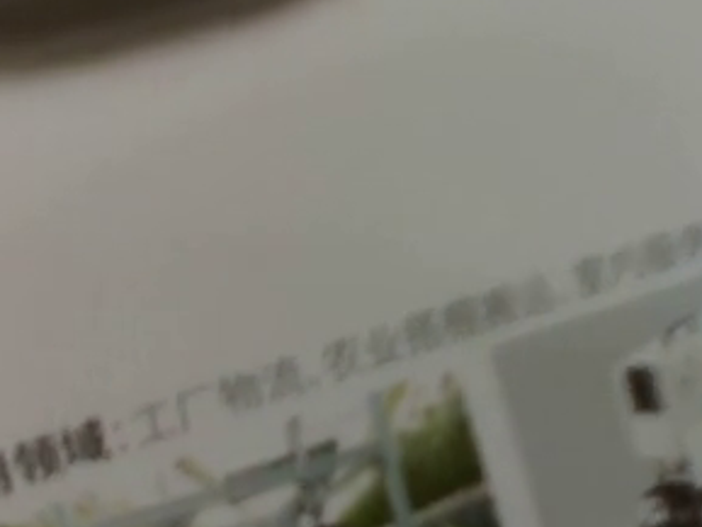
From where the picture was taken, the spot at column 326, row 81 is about 12 centimeters away.
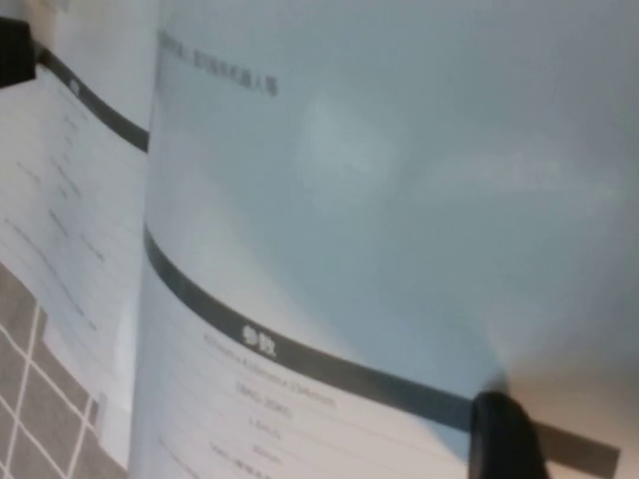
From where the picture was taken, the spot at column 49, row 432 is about 36 centimeters away.
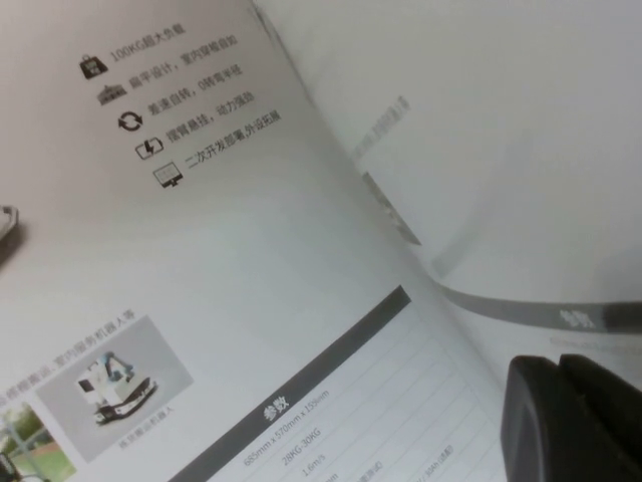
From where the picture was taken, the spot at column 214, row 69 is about 22 centimeters away.
